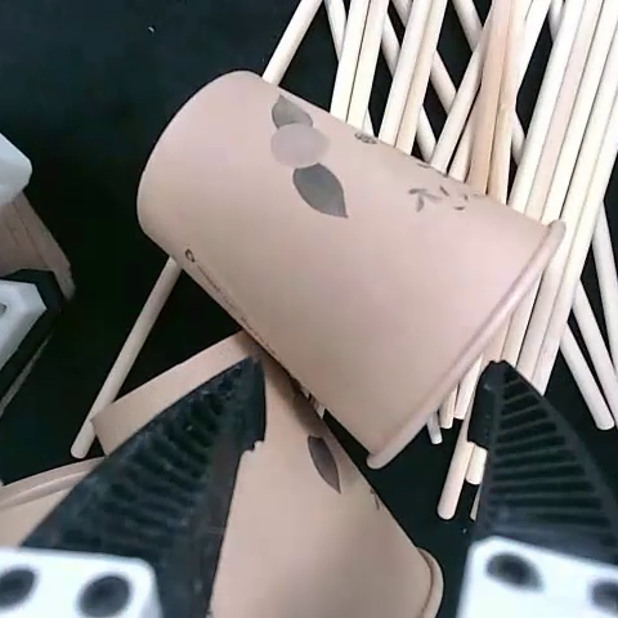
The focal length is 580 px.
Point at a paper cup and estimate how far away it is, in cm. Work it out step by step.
Location: (336, 258)
Edges: (174, 117), (480, 355)
Size in the image = sqrt((480 - 174)^2 + (355 - 117)^2) = 388 px
True size ≈ 8.8 cm
Distance from the camera = focal length * true size / size in the image = 580 * 8.8 / 388 = 13.2 cm
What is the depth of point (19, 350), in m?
0.186
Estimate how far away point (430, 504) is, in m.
0.199
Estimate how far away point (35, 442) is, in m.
0.194
